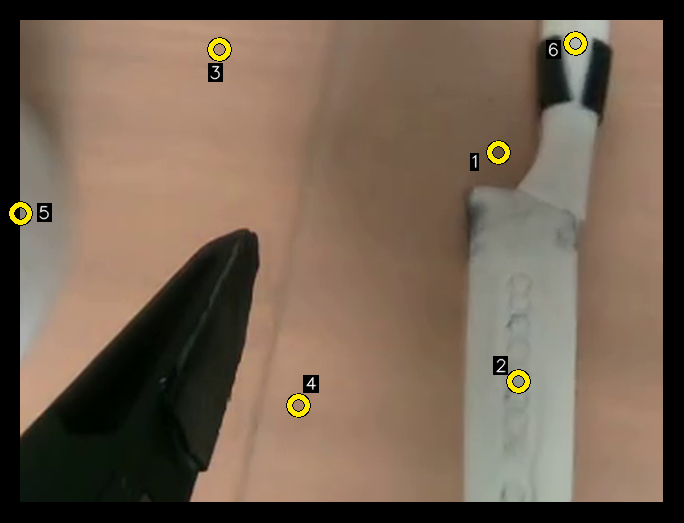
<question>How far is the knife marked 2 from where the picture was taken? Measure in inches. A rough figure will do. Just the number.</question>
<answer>9</answer>
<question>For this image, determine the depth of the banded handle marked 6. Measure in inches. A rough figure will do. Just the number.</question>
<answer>10</answer>
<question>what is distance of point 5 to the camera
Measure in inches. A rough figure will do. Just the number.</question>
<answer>10</answer>
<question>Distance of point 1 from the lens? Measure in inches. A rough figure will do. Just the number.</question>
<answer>11</answer>
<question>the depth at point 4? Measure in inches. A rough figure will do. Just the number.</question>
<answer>10</answer>
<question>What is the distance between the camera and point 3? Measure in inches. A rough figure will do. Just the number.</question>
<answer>12</answer>
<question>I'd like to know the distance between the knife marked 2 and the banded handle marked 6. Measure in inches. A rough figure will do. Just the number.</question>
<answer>6</answer>
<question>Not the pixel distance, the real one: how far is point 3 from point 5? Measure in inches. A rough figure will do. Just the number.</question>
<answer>5</answer>
